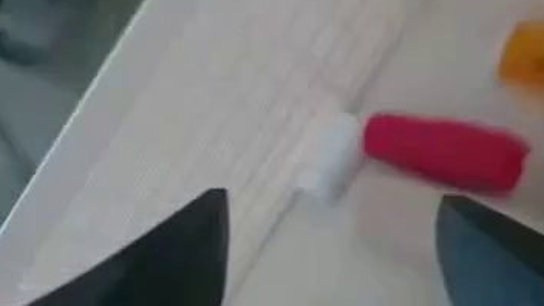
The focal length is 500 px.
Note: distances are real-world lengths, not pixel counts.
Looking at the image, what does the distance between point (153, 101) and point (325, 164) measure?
6.11 inches

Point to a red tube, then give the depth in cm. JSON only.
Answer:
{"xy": [442, 147], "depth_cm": 34.2}

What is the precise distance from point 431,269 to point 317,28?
7.57 inches

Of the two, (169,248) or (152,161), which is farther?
(152,161)

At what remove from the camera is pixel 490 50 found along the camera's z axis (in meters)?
0.384

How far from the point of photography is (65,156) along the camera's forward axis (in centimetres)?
29.4

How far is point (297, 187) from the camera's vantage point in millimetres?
426

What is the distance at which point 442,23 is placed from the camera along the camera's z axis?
409 millimetres

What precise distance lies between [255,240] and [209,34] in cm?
18.6

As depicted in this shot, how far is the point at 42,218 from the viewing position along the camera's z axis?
0.985 feet

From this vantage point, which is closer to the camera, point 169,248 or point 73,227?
point 169,248

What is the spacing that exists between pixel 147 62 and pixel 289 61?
10.9 cm

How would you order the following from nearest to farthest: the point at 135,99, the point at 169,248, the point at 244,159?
the point at 169,248, the point at 135,99, the point at 244,159

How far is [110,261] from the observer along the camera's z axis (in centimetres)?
7.5

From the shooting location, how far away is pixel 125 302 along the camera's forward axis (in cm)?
6.2

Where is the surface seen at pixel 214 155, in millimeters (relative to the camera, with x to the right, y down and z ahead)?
(-41, 1, 359)

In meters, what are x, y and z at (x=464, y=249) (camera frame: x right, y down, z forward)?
(0.035, 0.017, 0.090)

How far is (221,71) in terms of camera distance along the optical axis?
0.332m
